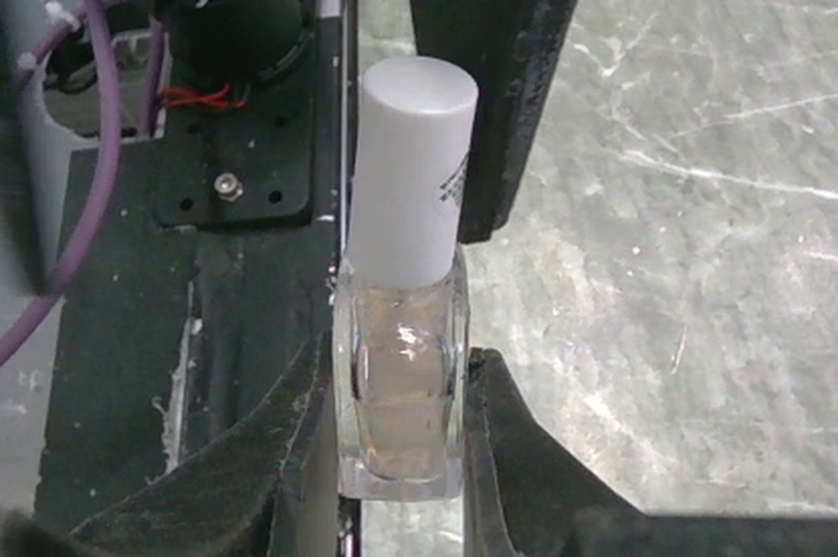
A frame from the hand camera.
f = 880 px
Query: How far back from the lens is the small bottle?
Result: 13 cm
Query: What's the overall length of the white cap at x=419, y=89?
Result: 3 cm
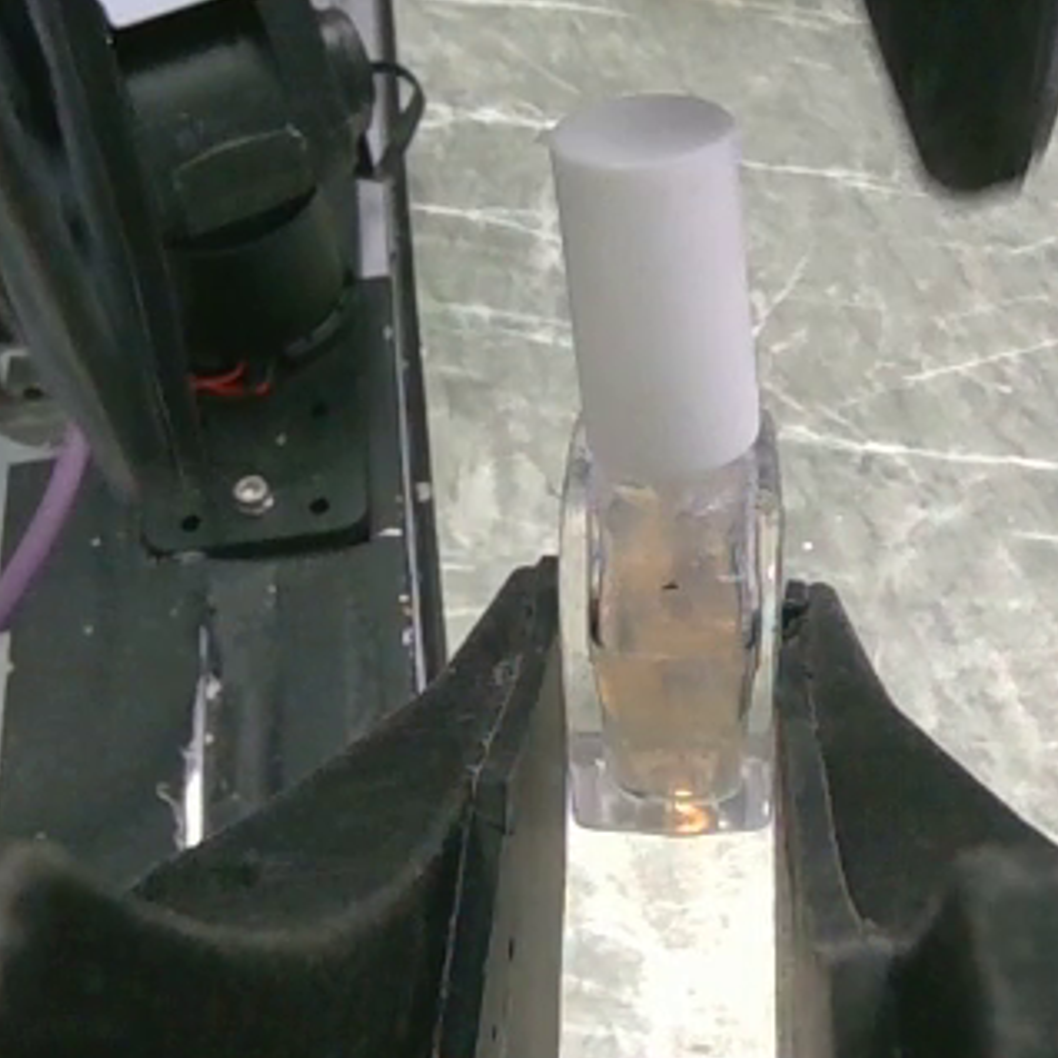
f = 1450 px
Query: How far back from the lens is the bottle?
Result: 13 cm
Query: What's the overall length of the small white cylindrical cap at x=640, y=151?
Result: 3 cm
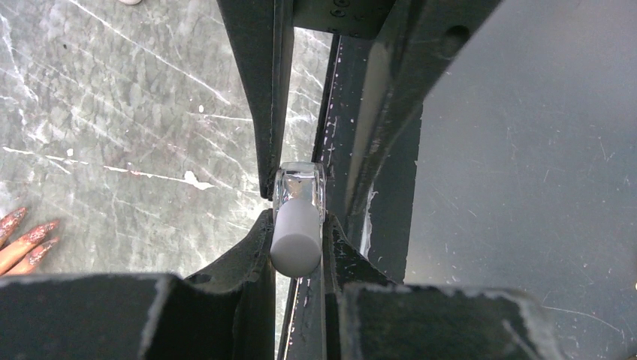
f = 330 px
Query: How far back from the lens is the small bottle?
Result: 13 cm
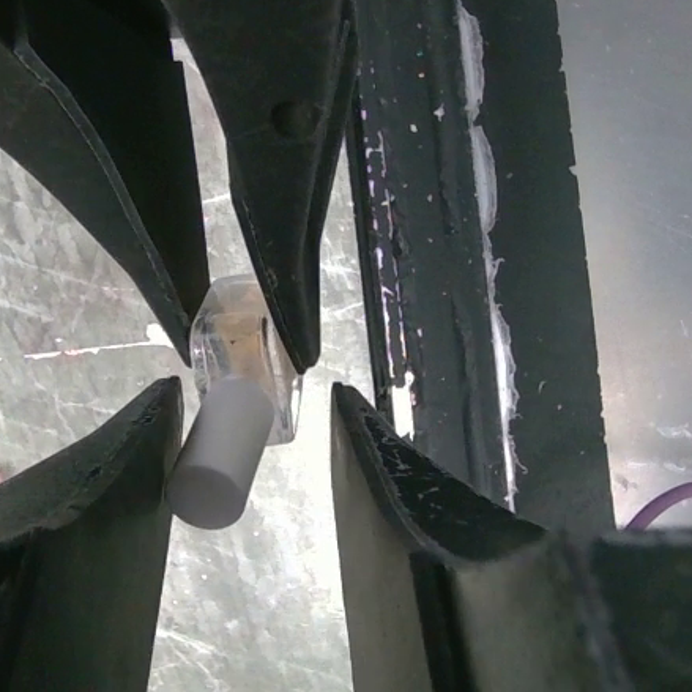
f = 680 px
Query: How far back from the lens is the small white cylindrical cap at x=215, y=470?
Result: 12 cm
